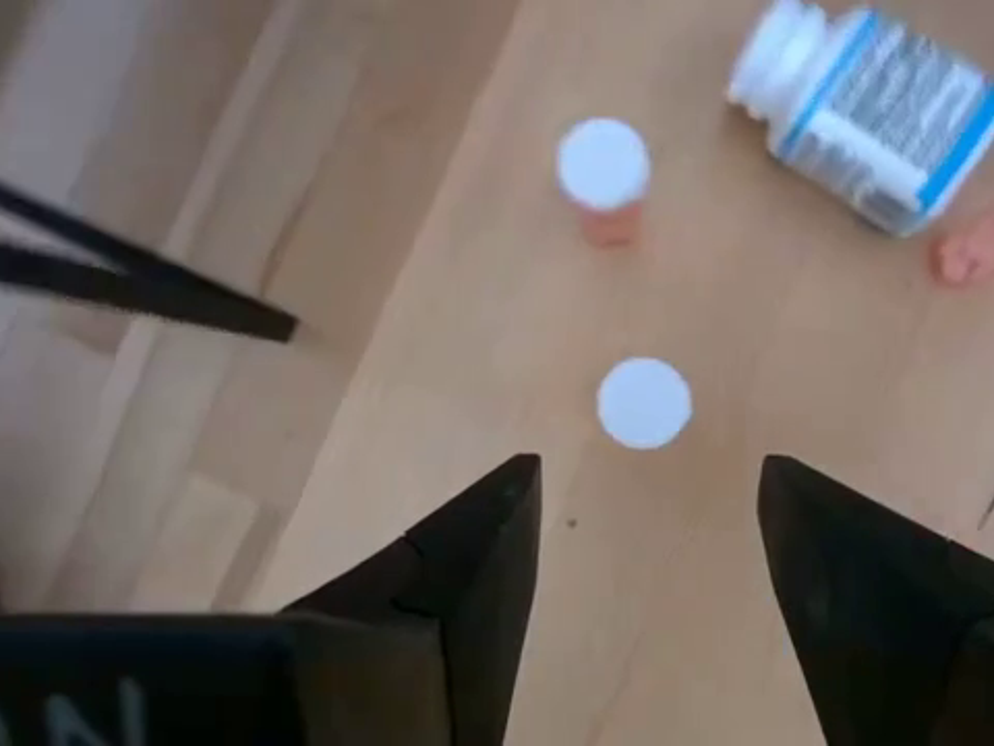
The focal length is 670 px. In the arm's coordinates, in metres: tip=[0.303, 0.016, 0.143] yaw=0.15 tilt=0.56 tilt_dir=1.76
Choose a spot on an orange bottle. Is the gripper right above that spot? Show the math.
Orange bottle: at (642, 400)
Where the gripper would land: (623, 510)
Error right in the image: about 0.004 m
Error up in the image: about 0.030 m
Image right, in the arm's axes = (cos(yaw), sin(yaw)) = (cos(0.15), sin(0.15)) = (0.989, 0.149)
Image up, in the arm's axes = (-sin(yaw), cos(yaw)) = (-0.149, 0.989)
Move = error right * image right + error up * image up = 0.004 * (0.989, 0.149) + 0.030 * (-0.149, 0.989) = (-0.001, 0.030) m
New position = tip + move = (0.303, 0.016) + (-0.001, 0.030) = (0.302, 0.046) m
Length of the move = sqrt((-0.001)^2 + 0.030^2) = 0.030 m
Lined up (within 0.02 m)? 0.030 >= 0.02, so no
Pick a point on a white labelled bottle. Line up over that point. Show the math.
White labelled bottle: at (874, 90)
Where the gripper would land: (623, 510)
Error right in the image: about 0.081 m
Error up in the image: about 0.130 m
Image right, in the arm's axes = (cos(yaw), sin(yaw)) = (cos(0.15), sin(0.15)) = (0.989, 0.149)
Image up, in the arm's axes = (-sin(yaw), cos(yaw)) = (-0.149, 0.989)
Move = error right * image right + error up * image up = 0.081 * (0.989, 0.149) + 0.130 * (-0.149, 0.989) = (0.061, 0.141) m
New position = tip + move = (0.303, 0.016) + (0.061, 0.141) = (0.364, 0.157) m
Length of the move = sqrt(0.061^2 + 0.141^2) = 0.154 m
Lined up already (within 0.02 m)? 0.154 >= 0.02, so no
